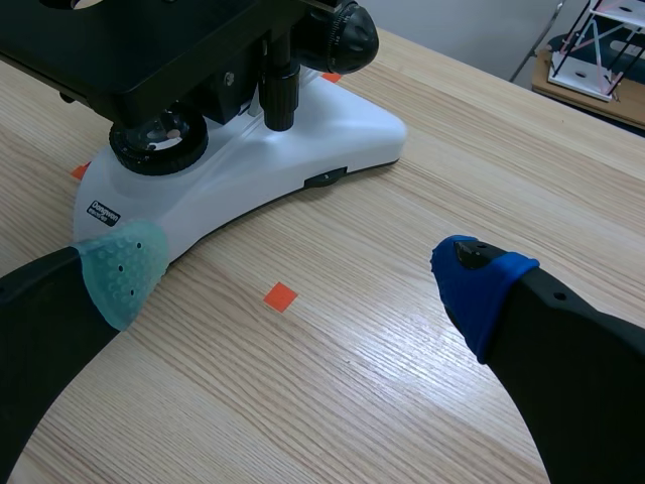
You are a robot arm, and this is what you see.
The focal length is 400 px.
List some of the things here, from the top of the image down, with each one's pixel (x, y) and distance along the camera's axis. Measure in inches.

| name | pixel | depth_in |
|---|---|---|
| white metal frame | [597, 82] | 39.9 |
| white black microscope | [220, 111] | 10.2 |
| orange square sticker | [280, 296] | 12.2 |

